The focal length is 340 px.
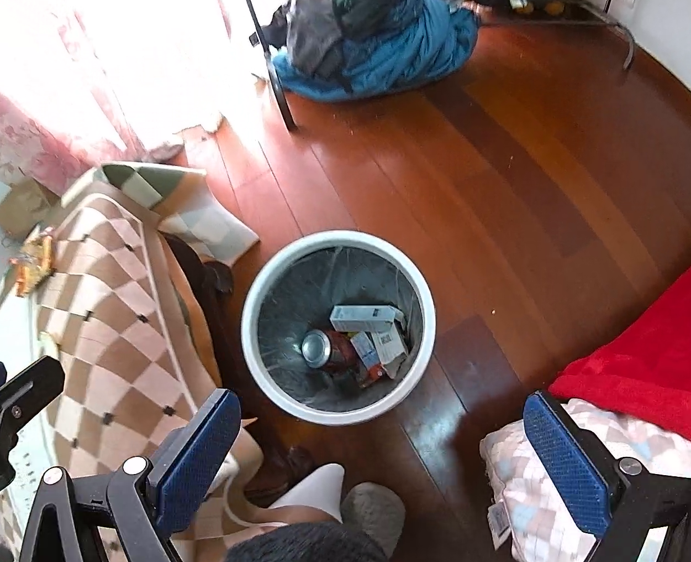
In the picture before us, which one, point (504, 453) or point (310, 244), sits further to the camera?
point (310, 244)

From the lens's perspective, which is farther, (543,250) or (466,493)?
(543,250)

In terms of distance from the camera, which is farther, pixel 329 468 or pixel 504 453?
pixel 329 468

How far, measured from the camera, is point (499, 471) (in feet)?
0.994

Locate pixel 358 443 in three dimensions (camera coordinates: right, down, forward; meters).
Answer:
(0.021, 0.317, 0.613)

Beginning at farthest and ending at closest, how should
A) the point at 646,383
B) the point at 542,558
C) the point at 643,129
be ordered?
the point at 643,129, the point at 646,383, the point at 542,558

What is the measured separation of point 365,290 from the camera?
57.4 centimetres

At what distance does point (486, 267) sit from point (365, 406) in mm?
441

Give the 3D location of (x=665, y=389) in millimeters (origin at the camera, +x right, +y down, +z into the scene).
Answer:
(308, 104, 208)

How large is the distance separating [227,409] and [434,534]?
65.2 cm

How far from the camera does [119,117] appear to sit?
2.572 feet

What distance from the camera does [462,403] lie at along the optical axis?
0.598 meters

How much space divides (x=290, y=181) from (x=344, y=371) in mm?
512

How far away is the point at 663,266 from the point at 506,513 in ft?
2.572

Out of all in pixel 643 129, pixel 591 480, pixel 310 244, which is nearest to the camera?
pixel 591 480

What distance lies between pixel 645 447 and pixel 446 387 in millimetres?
444

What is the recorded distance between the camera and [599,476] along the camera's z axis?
52 millimetres

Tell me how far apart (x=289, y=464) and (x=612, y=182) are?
1035 mm

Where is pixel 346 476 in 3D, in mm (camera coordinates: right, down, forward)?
(-6, 384, 594)

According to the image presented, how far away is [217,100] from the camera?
1.016m

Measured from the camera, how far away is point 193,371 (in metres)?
0.399

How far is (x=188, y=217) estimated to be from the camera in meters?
0.630

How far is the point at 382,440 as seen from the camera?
1.991ft
